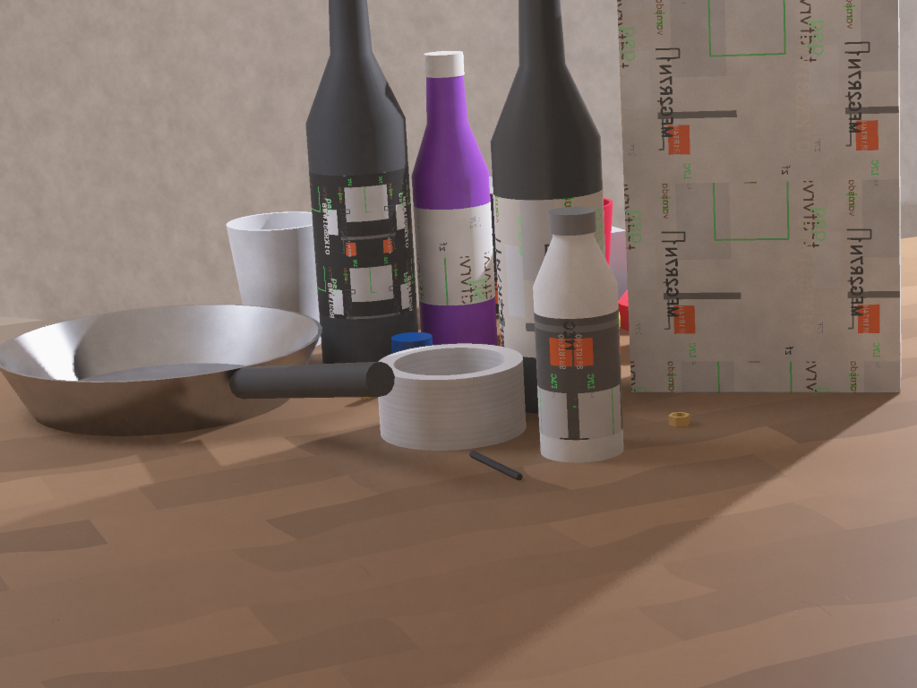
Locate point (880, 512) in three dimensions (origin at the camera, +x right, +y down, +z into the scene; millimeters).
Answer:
(244, 97, 1226)

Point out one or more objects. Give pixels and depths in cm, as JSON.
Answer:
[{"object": "bottle", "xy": [452, 215], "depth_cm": 162.4}, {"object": "cup", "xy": [276, 261], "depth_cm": 166.6}]

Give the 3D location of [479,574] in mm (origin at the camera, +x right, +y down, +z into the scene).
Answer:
(12, 126, 1161)

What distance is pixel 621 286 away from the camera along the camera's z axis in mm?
1811

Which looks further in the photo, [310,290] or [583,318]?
[310,290]

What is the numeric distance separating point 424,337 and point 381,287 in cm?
5.2

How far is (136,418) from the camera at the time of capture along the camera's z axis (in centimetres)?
146.3

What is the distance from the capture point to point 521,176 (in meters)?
1.44

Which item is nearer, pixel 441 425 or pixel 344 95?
pixel 441 425

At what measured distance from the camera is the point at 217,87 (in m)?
5.61

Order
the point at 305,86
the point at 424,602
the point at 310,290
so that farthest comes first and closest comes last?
1. the point at 305,86
2. the point at 310,290
3. the point at 424,602

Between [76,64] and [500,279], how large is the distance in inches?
178.60

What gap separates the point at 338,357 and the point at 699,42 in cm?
38.1

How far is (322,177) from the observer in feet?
5.24

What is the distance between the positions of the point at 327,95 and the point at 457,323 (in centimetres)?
20.3

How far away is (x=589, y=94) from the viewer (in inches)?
200.54

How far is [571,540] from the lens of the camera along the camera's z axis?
3.964ft

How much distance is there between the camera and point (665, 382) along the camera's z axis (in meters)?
1.51
